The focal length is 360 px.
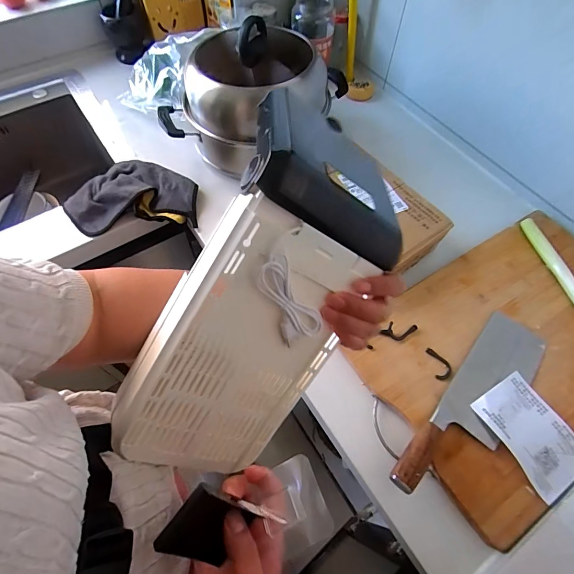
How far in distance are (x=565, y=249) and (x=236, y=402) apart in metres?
0.665

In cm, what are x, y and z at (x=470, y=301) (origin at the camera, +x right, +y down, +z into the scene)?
(30.2, 2.4, 58.8)

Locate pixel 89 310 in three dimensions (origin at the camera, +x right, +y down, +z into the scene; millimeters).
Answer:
(-161, 19, 290)

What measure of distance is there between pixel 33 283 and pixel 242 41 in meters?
0.587

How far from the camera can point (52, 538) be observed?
165 millimetres

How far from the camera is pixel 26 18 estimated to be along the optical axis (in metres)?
0.870

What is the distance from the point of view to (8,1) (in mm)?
834

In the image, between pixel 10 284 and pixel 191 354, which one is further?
pixel 191 354

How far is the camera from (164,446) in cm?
31.3

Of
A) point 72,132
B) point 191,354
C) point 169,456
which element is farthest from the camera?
point 72,132

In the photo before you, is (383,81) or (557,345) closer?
(557,345)

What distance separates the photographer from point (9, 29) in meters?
0.871

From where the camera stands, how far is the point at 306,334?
0.307m

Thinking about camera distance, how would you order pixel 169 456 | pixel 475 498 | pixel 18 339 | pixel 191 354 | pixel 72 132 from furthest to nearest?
pixel 72 132 → pixel 475 498 → pixel 169 456 → pixel 191 354 → pixel 18 339

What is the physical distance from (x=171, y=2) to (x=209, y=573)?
116.6 centimetres

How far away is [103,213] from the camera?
67.4 cm

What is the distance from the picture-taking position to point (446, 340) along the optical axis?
554 mm

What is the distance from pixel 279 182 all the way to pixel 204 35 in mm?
647

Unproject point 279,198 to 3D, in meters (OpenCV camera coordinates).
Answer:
(-0.005, -0.062, 0.252)

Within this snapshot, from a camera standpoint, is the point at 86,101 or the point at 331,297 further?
the point at 86,101

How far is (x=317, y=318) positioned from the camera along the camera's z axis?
303mm

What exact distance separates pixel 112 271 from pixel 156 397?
12.6cm

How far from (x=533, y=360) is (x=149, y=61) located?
37.73 inches
